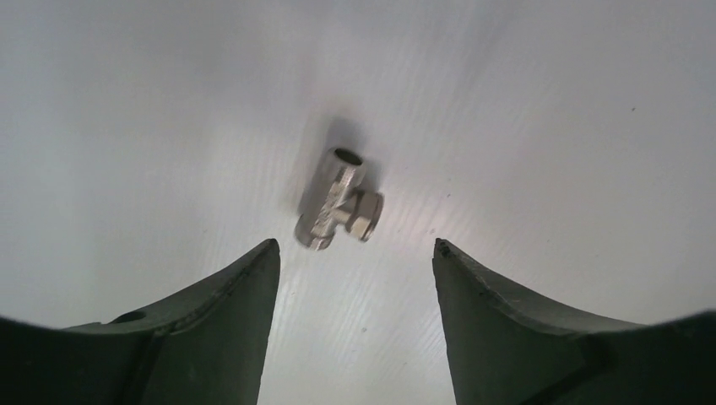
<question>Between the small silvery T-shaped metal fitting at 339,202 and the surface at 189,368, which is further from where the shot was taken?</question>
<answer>the small silvery T-shaped metal fitting at 339,202</answer>
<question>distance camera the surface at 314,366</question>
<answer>about 11 inches</answer>
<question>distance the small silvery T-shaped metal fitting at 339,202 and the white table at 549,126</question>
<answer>about 4 inches</answer>
